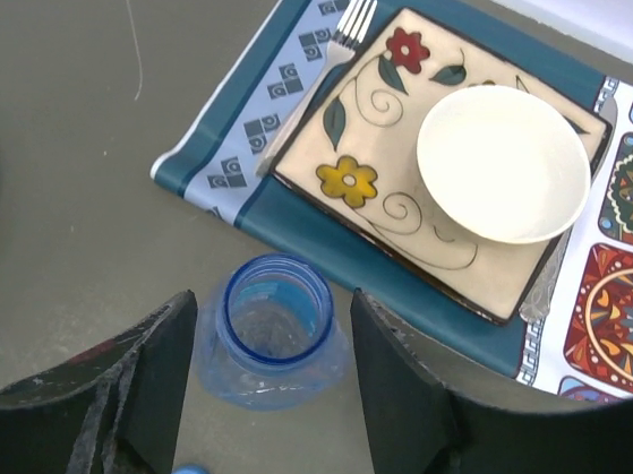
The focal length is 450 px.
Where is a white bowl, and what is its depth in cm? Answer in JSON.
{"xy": [503, 164], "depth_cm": 30.0}
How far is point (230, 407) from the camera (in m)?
0.308
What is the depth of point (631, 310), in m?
0.330
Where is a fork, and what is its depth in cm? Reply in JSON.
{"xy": [340, 51], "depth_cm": 39.7}
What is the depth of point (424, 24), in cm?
39.8
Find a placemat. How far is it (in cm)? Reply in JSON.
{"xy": [263, 136], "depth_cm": 37.2}
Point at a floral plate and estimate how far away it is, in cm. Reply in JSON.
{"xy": [376, 158], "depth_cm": 35.9}
